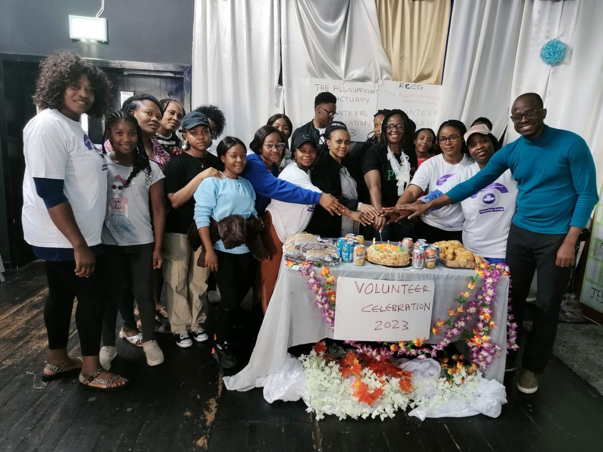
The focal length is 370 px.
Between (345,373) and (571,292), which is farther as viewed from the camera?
(571,292)

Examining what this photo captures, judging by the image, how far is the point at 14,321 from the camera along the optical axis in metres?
2.68

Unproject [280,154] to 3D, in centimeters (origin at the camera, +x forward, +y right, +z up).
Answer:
(237, -14, 46)

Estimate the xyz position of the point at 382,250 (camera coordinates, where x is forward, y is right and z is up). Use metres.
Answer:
(1.92, 0.42, -0.13)

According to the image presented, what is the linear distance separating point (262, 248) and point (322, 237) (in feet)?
1.47

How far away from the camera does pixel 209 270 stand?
2.45 meters

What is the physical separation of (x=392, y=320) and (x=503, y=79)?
299cm

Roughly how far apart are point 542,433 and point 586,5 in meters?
3.58

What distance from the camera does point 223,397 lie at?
6.33 feet

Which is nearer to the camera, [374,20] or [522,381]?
[522,381]

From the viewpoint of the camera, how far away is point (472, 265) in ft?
6.23

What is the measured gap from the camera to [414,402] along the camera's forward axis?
6.17 ft

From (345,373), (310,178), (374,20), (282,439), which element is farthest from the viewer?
(374,20)

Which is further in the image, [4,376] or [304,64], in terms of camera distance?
[304,64]

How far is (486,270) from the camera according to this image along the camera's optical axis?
183 cm

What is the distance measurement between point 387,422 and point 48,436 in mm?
1541

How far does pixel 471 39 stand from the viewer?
347cm

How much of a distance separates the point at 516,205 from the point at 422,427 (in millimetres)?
1330

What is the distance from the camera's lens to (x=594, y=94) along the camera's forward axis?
325 cm

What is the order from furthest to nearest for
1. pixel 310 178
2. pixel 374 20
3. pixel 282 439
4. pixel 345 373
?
1. pixel 374 20
2. pixel 310 178
3. pixel 345 373
4. pixel 282 439

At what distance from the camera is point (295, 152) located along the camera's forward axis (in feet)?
7.63

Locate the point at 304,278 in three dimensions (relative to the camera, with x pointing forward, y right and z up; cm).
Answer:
(183, 1, -26)

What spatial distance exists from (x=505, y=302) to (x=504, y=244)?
489 mm
